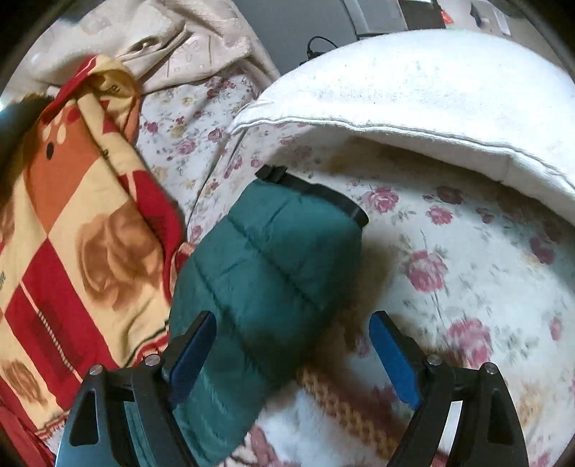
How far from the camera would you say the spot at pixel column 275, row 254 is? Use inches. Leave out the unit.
5.1
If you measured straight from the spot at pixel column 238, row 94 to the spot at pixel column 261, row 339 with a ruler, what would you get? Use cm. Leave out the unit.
42.6
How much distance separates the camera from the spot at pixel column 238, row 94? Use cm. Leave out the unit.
33.6
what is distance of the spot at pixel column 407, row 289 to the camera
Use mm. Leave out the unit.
119
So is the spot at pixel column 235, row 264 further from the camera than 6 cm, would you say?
yes
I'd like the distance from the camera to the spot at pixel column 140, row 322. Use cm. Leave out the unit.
26.9
